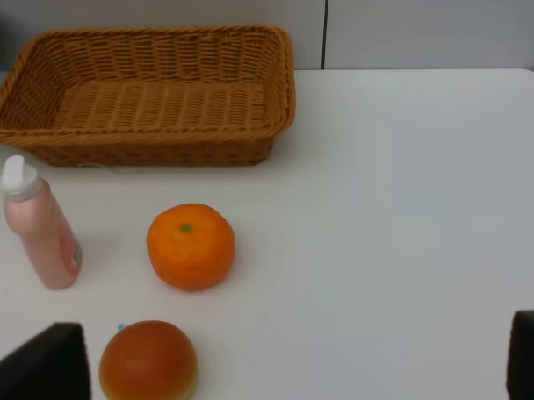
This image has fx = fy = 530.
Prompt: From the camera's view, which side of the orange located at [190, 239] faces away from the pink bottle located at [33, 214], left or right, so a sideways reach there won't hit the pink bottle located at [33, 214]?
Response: right

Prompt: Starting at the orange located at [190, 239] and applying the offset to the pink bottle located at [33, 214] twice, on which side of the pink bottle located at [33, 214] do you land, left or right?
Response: left

